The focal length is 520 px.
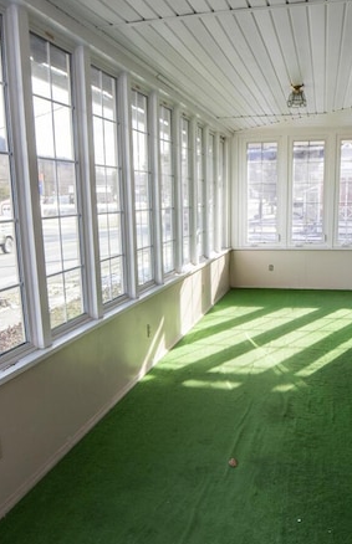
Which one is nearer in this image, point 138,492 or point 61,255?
point 138,492

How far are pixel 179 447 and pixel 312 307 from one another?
506cm

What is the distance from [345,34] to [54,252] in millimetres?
2690

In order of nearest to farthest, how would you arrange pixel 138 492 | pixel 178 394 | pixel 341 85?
pixel 138 492
pixel 178 394
pixel 341 85

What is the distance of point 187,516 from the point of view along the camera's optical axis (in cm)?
275

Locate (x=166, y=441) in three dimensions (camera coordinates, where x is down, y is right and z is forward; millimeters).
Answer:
(1267, -71, 3671)

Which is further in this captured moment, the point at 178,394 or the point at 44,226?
the point at 178,394

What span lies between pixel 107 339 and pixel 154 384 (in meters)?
0.89

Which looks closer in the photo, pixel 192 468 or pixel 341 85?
pixel 192 468

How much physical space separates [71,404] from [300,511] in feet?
5.83

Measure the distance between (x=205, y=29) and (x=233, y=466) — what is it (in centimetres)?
306

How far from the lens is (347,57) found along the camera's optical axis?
4692 millimetres

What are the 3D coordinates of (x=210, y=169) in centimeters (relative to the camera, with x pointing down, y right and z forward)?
(-154, 56, 830)

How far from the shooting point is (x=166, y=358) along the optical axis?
18.9 ft

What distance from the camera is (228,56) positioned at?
4574 millimetres

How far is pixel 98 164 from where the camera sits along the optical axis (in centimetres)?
435

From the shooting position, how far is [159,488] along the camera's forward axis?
3.04m

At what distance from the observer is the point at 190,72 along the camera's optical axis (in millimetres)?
5158

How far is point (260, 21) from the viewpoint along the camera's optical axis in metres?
3.73

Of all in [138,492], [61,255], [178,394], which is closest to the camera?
[138,492]

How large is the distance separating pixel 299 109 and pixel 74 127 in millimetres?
4611

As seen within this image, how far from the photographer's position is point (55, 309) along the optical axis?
12.0 feet

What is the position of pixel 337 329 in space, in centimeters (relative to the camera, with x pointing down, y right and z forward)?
(81, 216, 676)
